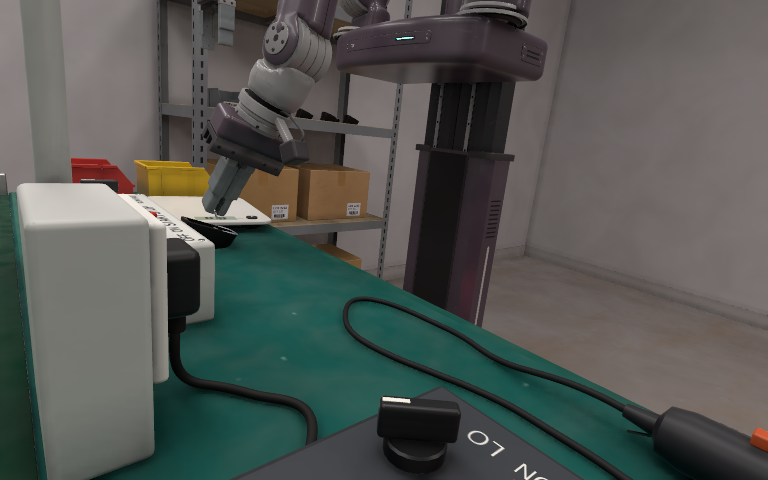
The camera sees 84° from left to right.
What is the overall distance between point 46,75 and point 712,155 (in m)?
3.491

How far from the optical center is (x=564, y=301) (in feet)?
9.118

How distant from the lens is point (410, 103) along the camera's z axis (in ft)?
8.482

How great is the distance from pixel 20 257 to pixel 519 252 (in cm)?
372.1

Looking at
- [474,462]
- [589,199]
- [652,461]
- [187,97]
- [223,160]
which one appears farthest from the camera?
[589,199]

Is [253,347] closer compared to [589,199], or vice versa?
[253,347]

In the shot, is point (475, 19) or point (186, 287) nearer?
point (186, 287)

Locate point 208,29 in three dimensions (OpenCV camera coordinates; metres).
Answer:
(-0.382, -0.458, 0.936)

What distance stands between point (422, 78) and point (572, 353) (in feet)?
5.327

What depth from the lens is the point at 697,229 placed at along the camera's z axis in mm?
2894

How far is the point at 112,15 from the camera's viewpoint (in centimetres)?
156.1

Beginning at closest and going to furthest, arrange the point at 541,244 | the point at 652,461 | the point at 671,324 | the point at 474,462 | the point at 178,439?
the point at 474,462 < the point at 178,439 < the point at 652,461 < the point at 671,324 < the point at 541,244

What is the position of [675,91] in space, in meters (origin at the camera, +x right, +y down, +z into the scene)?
(1.983, -1.010, 2.927)

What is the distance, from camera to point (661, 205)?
3043 mm

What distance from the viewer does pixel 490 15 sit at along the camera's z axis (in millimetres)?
717

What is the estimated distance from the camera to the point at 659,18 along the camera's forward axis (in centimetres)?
296.4

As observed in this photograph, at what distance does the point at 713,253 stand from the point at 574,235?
3.057ft

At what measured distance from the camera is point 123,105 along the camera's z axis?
5.414ft

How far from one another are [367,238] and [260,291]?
218.5 centimetres

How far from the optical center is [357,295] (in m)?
0.464

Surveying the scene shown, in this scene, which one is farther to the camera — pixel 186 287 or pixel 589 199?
pixel 589 199

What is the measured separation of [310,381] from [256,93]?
35.2cm

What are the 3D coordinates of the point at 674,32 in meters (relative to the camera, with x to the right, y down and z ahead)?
(1.962, -1.401, 2.905)
